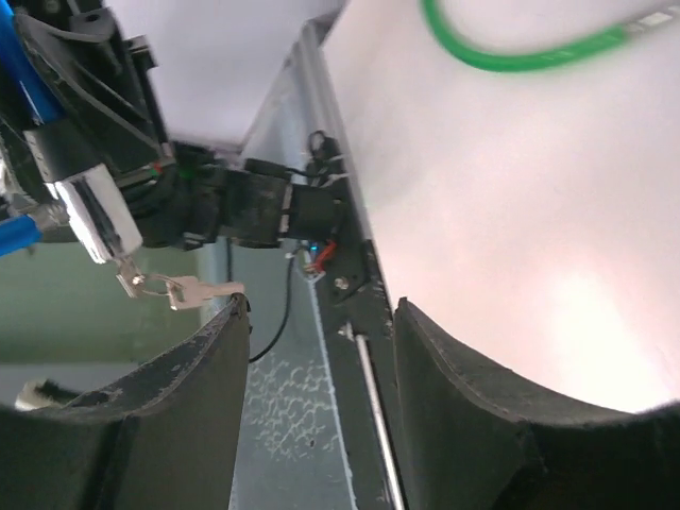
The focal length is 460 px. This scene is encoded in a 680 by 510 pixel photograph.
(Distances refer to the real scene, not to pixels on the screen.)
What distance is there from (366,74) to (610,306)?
1.194 ft

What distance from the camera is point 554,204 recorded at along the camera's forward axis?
315mm

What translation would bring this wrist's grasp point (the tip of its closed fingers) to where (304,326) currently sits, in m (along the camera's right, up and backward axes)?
(-0.040, -0.074, -0.436)

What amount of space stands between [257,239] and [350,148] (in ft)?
0.555

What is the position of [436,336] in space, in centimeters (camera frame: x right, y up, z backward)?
(2.3, -1.9, -10.9)

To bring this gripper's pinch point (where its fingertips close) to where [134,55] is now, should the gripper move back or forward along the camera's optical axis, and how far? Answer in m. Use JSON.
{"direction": "forward", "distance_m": 0.093}

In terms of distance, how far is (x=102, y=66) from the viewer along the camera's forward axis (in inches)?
8.37

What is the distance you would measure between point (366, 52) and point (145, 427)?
53.4 centimetres

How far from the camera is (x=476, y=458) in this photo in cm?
7.0

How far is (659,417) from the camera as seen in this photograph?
38mm

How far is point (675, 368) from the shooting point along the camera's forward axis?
24.7 centimetres

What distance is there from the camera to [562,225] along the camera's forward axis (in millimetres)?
308

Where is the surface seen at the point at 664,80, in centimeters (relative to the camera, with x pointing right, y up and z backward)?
(18.5, 10.0, -26.3)

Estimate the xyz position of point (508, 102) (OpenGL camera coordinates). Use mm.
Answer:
(129, 117, -353)

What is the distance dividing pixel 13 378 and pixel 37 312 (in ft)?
1.329

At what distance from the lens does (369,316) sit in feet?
1.556

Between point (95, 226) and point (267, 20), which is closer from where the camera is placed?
point (95, 226)

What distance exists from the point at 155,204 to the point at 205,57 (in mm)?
468

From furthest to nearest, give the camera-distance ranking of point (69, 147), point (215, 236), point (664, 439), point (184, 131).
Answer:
point (184, 131) → point (215, 236) → point (69, 147) → point (664, 439)

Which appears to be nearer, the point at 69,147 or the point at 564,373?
the point at 69,147

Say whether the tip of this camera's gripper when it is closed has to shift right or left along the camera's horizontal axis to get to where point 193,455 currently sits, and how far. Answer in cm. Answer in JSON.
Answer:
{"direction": "left", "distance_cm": 2.1}

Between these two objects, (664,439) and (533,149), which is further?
(533,149)

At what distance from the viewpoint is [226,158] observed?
859mm

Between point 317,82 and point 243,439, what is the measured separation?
544mm

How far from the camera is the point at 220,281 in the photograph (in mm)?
879

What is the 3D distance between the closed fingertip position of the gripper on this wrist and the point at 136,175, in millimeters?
127

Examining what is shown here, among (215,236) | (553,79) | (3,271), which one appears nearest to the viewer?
(553,79)
